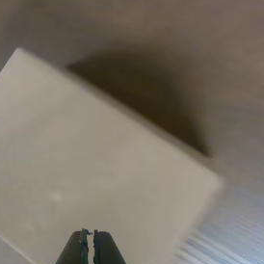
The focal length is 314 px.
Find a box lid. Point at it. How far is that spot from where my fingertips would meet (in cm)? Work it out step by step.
Where the fingertips would meet: at (92, 246), depth ≈ 9.5 cm
Box lid: at (67, 166), depth ≈ 25.5 cm
Forward = object depth - fingertip depth = 25.5 - 9.5 = 16.0 cm
Right of the fingertips ≈ -2.0 cm
Down from the fingertips ≈ -0.7 cm
Distance = sqrt(forward^2 + right^2 + down^2) = sqrt(16.0^2 + (-2.0)^2 + (-0.7)^2) = 16.1 cm
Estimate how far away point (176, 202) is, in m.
0.23
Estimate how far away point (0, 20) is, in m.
0.38
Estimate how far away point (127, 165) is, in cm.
24.0
